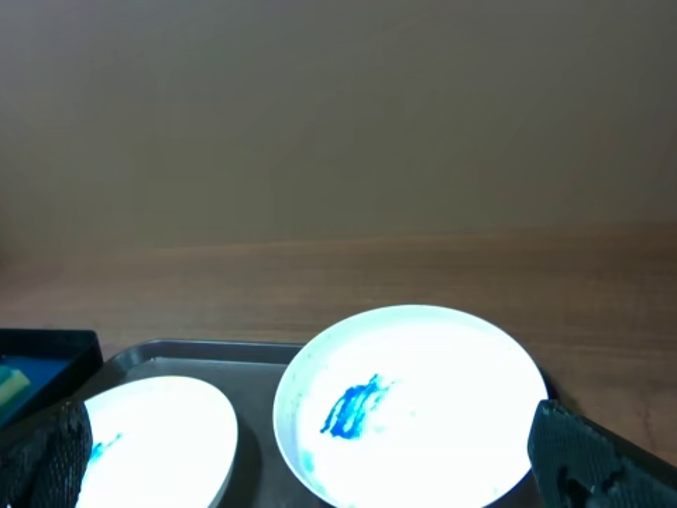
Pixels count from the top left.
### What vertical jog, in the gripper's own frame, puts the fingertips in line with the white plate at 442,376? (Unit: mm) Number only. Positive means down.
161

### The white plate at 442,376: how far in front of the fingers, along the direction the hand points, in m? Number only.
0.209

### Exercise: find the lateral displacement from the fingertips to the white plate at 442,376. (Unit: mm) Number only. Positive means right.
100

